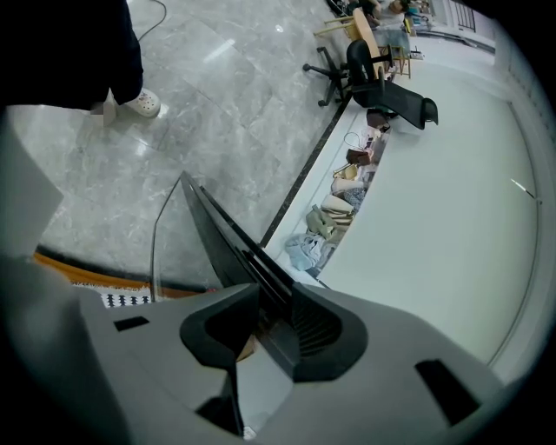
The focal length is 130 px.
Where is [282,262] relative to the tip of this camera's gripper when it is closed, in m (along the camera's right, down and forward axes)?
(0.039, 0.301, 1.049)

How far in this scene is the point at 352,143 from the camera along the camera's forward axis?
995 mm

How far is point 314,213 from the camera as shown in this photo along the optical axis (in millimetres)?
980

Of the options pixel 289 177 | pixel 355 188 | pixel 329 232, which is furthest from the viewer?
pixel 289 177

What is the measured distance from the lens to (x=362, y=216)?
3.329ft

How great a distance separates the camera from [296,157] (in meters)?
1.143

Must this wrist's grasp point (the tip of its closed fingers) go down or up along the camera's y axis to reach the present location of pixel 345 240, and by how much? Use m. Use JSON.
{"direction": "down", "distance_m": 0.100}

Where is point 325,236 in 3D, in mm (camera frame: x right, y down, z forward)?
(377, 116, 1039)

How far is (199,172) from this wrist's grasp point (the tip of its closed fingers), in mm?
836

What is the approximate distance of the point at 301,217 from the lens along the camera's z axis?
1127 millimetres

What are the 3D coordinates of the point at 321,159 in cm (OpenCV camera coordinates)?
(40.4, -60.0, 114.5)

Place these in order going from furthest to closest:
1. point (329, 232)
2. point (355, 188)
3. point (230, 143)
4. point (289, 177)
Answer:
point (289, 177) > point (329, 232) > point (355, 188) > point (230, 143)

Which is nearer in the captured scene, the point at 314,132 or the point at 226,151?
the point at 226,151

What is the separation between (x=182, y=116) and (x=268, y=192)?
2.686ft

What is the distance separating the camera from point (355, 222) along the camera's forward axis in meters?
1.045

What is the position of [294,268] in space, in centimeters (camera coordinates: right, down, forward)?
(14.5, 41.9, 117.1)

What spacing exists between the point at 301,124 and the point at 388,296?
62.10 inches

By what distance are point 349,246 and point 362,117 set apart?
126.4cm

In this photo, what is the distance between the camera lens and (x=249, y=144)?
81.9 cm

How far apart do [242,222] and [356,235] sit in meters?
0.965

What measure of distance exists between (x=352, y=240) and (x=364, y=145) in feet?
2.933

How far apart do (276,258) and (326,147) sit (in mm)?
1169

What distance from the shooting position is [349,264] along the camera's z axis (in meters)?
1.000

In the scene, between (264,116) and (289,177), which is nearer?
(264,116)

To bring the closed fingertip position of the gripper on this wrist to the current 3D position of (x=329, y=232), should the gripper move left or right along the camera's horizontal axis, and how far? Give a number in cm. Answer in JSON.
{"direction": "right", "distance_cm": 42.6}

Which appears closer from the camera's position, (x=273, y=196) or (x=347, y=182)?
(x=347, y=182)

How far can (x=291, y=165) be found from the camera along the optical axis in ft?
3.751
